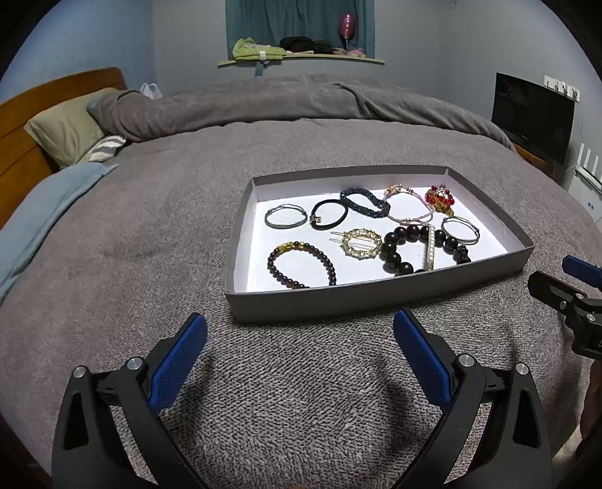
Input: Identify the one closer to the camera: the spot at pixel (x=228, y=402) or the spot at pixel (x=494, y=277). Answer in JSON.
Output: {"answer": "spot at pixel (x=228, y=402)"}
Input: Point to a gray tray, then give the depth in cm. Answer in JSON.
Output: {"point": [376, 296], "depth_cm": 14.5}
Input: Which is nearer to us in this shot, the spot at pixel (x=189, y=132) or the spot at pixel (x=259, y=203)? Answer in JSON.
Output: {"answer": "spot at pixel (x=259, y=203)"}
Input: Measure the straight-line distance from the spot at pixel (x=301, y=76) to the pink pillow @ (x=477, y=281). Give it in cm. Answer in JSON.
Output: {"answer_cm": null}
